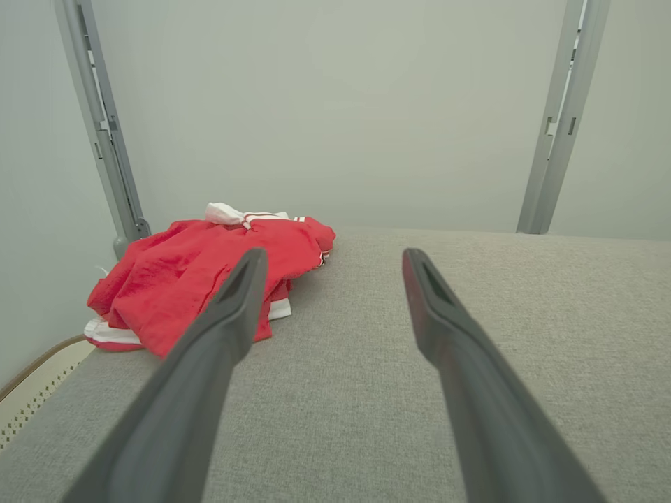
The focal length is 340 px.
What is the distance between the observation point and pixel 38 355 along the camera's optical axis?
0.582 meters

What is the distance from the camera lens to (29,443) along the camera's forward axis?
0.243 m

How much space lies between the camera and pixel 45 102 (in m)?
0.564

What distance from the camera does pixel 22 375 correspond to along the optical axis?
0.547 meters

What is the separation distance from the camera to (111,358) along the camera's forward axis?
1.039ft

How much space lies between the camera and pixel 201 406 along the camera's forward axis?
65mm

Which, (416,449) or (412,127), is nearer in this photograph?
(416,449)

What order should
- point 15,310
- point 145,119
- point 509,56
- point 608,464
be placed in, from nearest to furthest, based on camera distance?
point 608,464, point 15,310, point 509,56, point 145,119

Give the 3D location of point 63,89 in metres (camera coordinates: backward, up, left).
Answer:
(-0.601, 0.311, 0.518)

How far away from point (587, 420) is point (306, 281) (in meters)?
0.272

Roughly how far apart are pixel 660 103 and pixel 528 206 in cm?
30.8

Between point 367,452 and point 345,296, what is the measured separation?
16.3 centimetres

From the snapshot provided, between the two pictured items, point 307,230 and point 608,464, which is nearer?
point 608,464

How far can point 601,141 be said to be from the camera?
2.352 feet

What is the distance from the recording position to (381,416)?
25.2 cm

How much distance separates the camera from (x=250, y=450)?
23.2 cm

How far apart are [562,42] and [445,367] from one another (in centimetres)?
81.8

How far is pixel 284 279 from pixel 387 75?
0.560 metres

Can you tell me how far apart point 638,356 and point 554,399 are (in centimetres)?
10.1

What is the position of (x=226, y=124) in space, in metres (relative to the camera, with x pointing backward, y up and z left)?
(-0.774, 0.296, 0.254)

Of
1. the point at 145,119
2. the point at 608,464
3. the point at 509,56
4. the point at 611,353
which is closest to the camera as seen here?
the point at 608,464

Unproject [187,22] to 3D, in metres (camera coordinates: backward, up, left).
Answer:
(-0.679, 0.484, 0.311)
